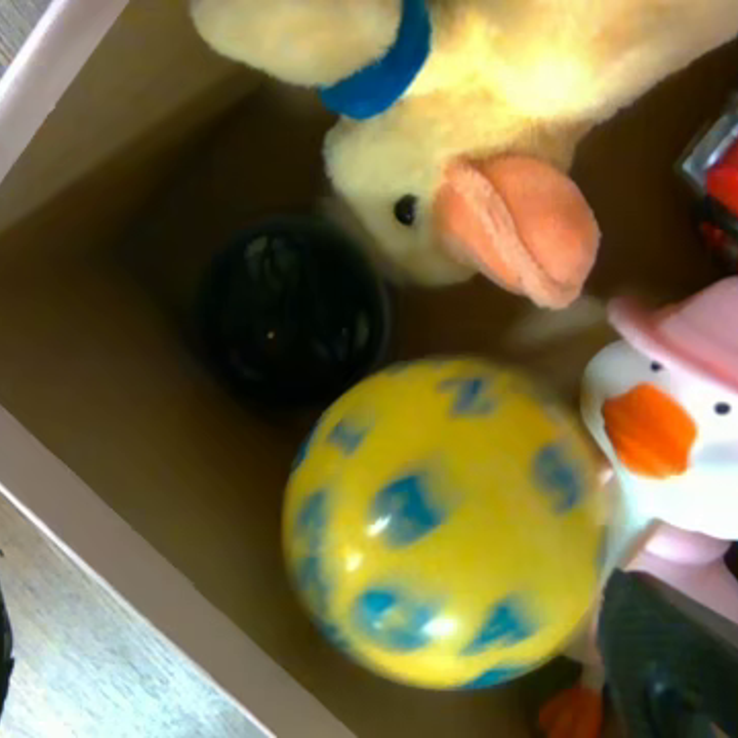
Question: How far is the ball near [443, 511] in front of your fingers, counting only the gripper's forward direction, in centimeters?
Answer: The ball near [443, 511] is 2.8 centimeters ahead.

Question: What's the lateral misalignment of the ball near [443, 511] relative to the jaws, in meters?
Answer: Maybe 0.026 meters to the right.

